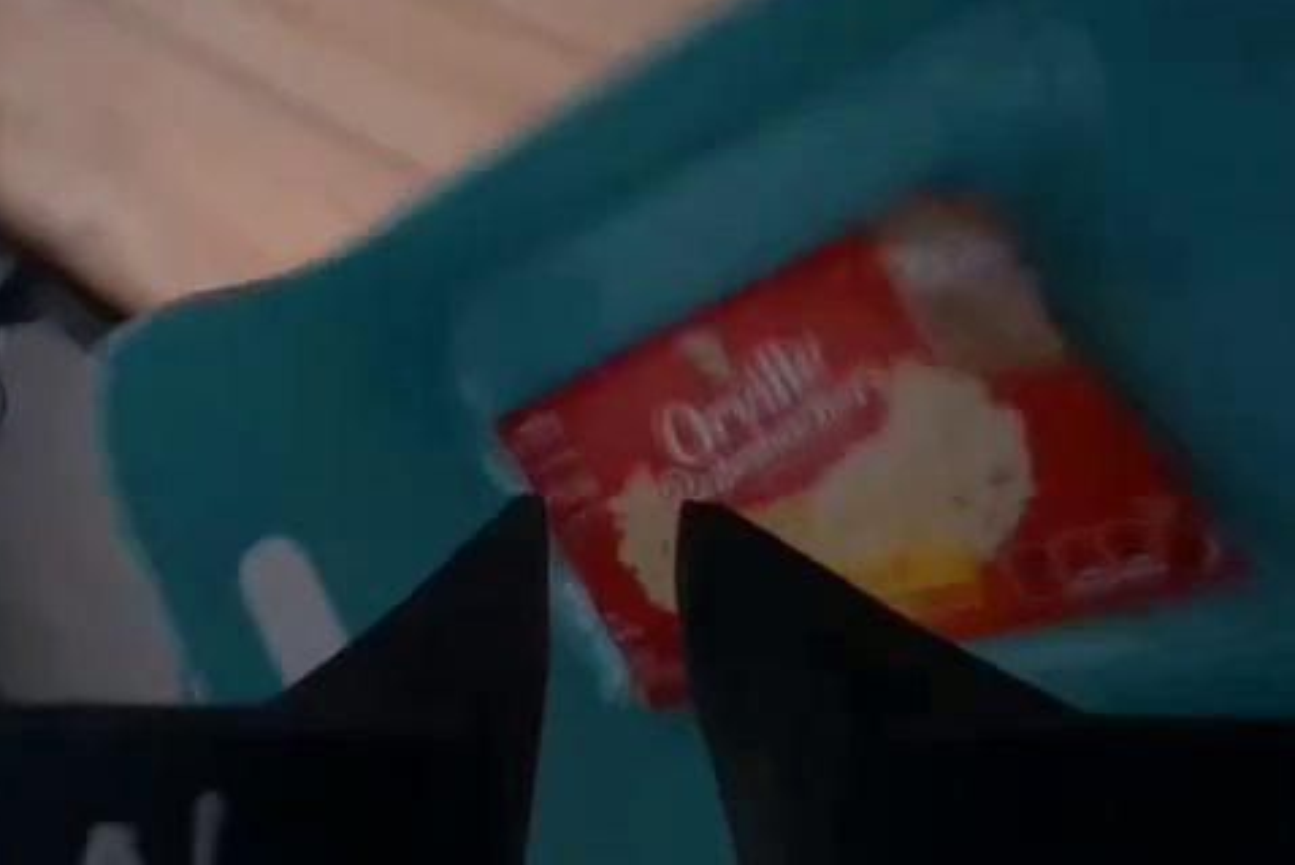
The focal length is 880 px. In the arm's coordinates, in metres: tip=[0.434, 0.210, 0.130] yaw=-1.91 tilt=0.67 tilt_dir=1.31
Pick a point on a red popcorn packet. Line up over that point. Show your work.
Red popcorn packet: at (862, 402)
Spot straight below the gripper: (932, 304)
Offset right in the picture ≈ -0.012 m
Offset up in the picture ≈ -0.026 m
Picture right, in the arm's axes = (cos(yaw), sin(yaw)) = (cos(-1.91), sin(-1.91)) = (-0.333, -0.943)
Picture up, in the arm's axes = (-sin(yaw), cos(yaw)) = (0.943, -0.333)
Move = offset right · picture right + offset up · picture up = -0.012 · (-0.333, -0.943) + (-0.026) · (0.943, -0.333) = (-0.021, 0.020) m
Target = tip + move = (0.434, 0.210) + (-0.021, 0.020) = (0.413, 0.230) m
Distance to move = √((-0.021)² + 0.020²) = 0.029 m
Lined up before moving (within 0.02 m)? 0.029 ≥ 0.02, so no
